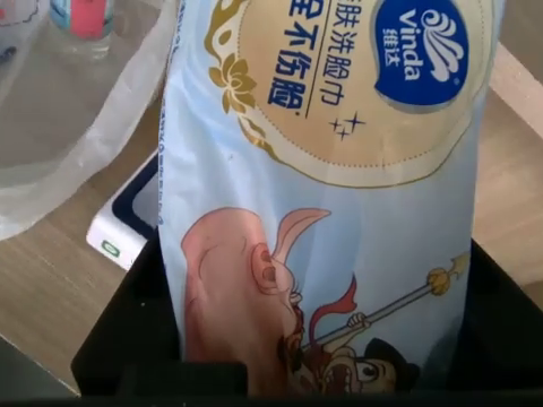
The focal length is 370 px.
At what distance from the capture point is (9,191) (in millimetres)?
258

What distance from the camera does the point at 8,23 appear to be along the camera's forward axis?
1.079 ft

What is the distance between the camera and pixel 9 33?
1.075 ft

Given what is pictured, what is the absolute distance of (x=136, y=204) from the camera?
0.305 metres

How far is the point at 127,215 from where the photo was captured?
0.299m

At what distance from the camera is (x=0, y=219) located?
26.9 cm

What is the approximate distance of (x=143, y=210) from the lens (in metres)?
0.306
